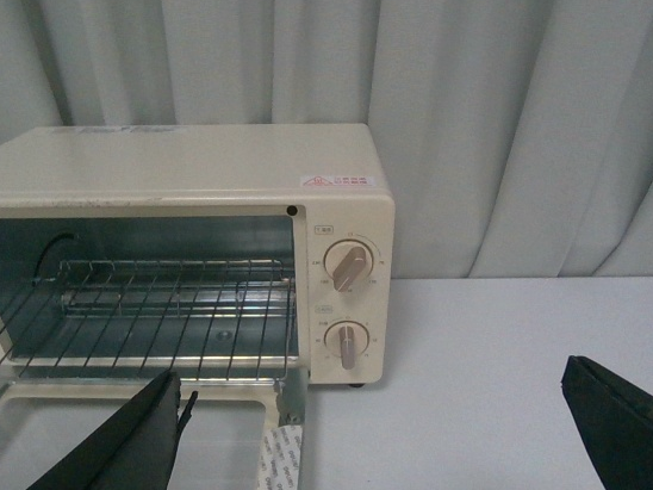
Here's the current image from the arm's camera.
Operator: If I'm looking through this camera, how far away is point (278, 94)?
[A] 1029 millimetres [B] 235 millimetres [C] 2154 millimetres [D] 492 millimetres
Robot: [D]
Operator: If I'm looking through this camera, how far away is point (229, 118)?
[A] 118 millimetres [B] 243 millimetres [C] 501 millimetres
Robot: [C]
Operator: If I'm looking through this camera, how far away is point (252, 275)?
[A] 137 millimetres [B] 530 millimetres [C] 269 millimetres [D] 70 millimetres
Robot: [B]
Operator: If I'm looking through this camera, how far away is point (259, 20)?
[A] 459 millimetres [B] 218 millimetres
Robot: [A]
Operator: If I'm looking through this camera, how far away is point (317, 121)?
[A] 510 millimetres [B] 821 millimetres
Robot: [A]
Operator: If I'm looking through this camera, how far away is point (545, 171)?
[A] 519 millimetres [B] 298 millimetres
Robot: [A]
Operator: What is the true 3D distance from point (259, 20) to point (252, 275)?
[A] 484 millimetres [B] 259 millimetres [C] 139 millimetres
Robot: [B]
